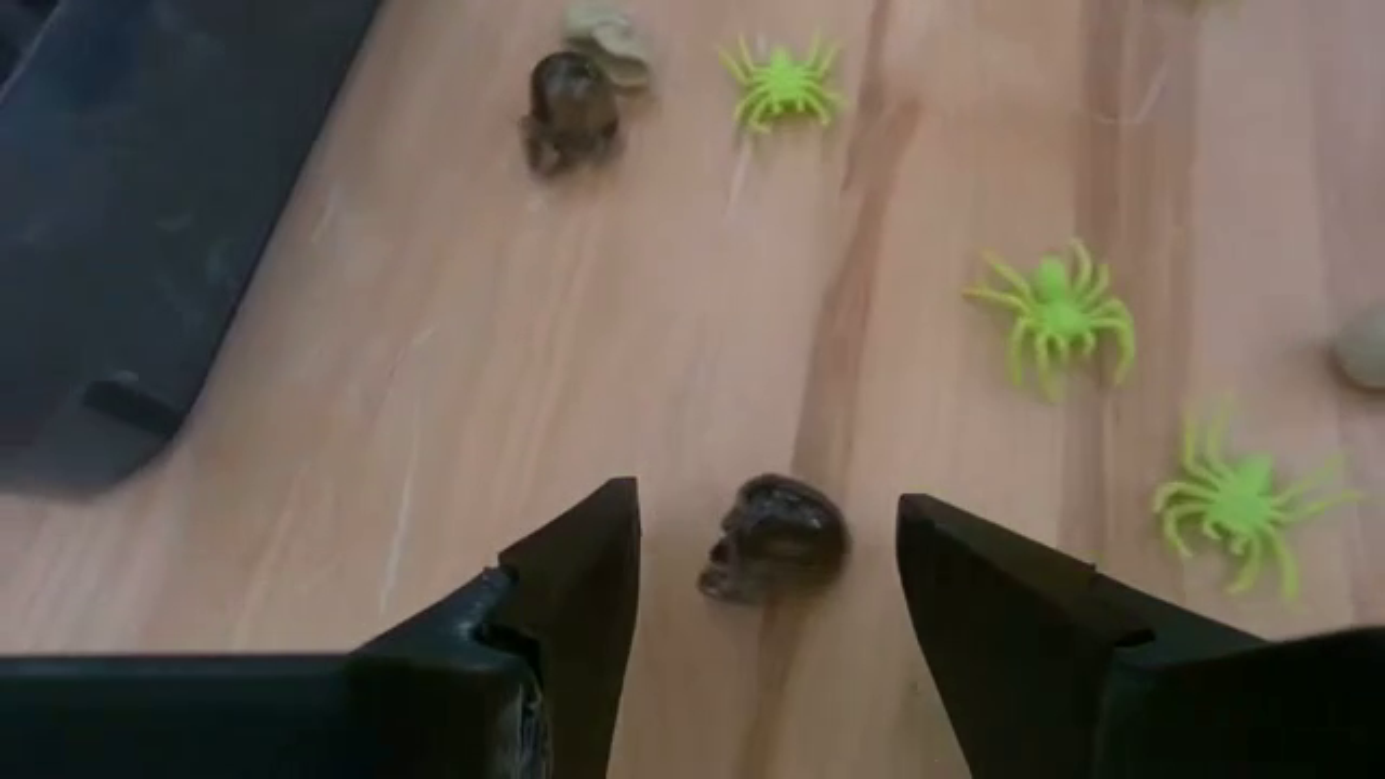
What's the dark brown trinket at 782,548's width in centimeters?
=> About 2.1 centimeters.
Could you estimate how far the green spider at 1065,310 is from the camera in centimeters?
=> About 13.3 centimeters.
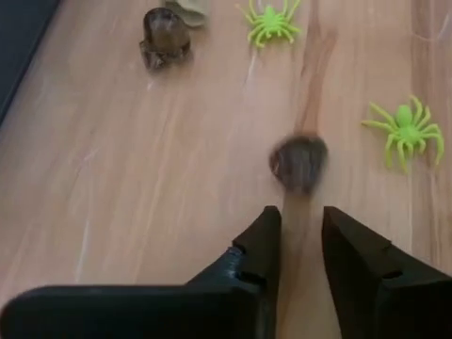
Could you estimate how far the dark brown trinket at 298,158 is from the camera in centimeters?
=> About 11.2 centimeters.
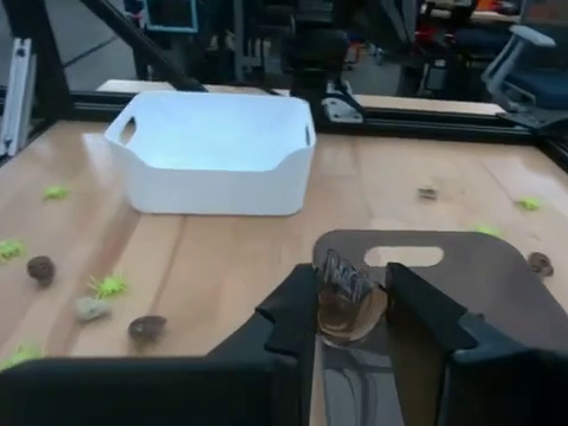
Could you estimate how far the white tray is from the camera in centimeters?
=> About 48.1 centimeters.
